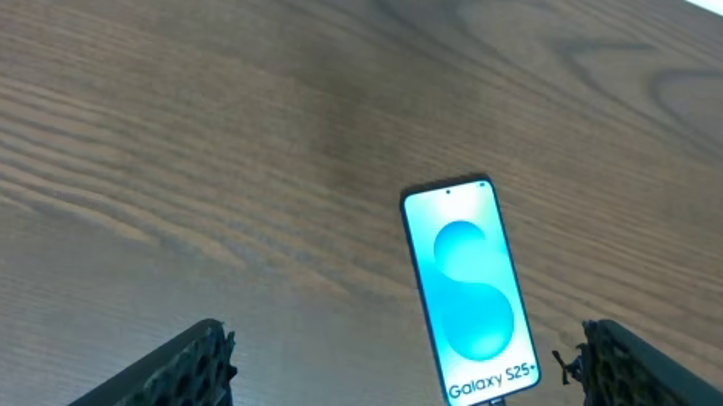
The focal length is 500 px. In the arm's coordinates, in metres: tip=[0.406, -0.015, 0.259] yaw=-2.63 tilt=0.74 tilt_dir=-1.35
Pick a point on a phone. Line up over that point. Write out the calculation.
Phone: pixel (482, 340)
Going straight down, the gripper lands at: (301, 313)
Offset right in the image: about 0.129 m
Offset up in the image: about -0.018 m
Image right, in the arm's axes = (cos(yaw), sin(yaw)) = (cos(-2.63), sin(-2.63)) = (-0.872, -0.490)
Image up, in the arm's axes = (-sin(yaw), cos(yaw)) = (0.490, -0.872)
Move = offset right * image right + offset up * image up = 0.129 * (-0.872, -0.490) + (-0.018) * (0.490, -0.872) = (-0.121, -0.048) m
Target = tip + move = (0.406, -0.015) + (-0.121, -0.048) = (0.285, -0.063) m
Length of the move = sqrt((-0.121)^2 + (-0.048)^2) = 0.130 m
Lined up already (within 0.02 m)? 0.130 >= 0.02, so no
